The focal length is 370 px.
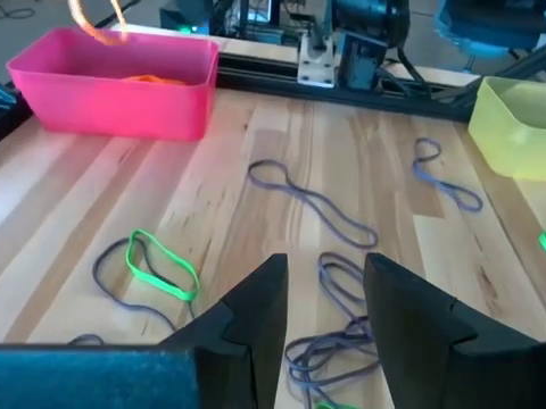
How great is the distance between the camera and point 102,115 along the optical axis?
38.2 centimetres

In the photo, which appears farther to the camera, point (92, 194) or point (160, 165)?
point (160, 165)

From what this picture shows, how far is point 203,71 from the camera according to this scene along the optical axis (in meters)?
0.46

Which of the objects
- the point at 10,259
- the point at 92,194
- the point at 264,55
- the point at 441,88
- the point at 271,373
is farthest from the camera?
the point at 264,55

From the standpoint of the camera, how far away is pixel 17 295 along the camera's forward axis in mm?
255

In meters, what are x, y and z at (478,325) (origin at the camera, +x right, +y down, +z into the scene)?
(0.036, 0.021, 0.061)

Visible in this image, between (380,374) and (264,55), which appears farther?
(264,55)

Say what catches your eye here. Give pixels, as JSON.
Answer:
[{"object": "band", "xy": [90, 17]}]

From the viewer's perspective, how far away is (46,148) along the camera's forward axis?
1.232 feet

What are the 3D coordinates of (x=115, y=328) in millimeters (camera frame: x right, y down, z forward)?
(-101, 80, 242)

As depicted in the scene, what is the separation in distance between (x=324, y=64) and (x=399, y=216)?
0.944 feet

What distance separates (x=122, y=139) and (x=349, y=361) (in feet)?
1.03

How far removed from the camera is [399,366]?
0.08 metres

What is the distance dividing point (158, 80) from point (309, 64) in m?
0.21

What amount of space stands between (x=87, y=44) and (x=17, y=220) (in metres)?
0.25

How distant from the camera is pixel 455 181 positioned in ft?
1.27

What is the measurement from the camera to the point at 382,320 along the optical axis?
0.287 feet

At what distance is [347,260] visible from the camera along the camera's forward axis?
11.59 inches
